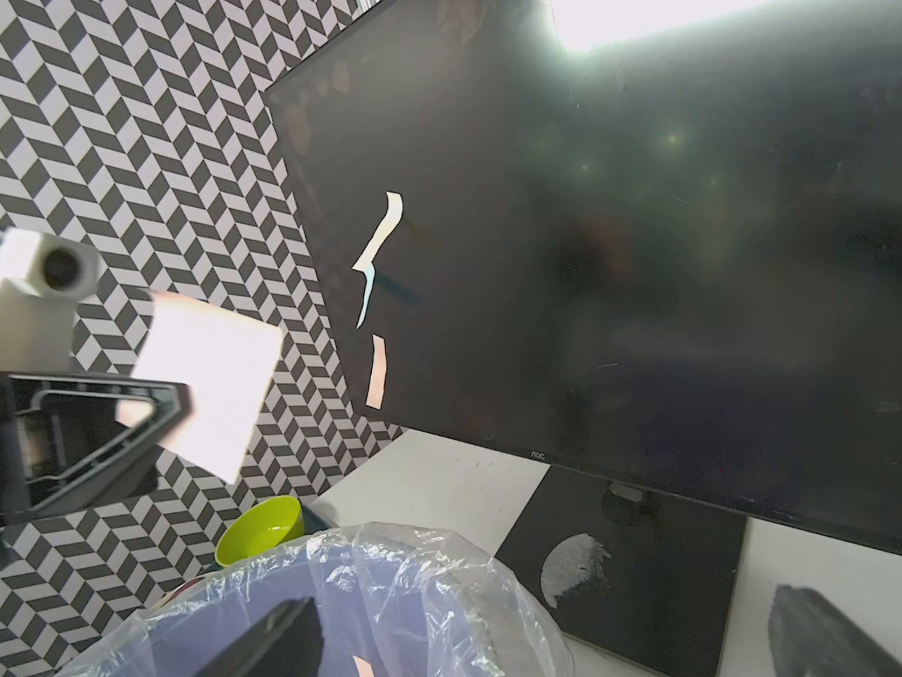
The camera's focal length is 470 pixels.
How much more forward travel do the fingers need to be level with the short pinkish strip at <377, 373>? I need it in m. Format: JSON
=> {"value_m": 0.379}
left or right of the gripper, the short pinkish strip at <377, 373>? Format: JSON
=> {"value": "left"}
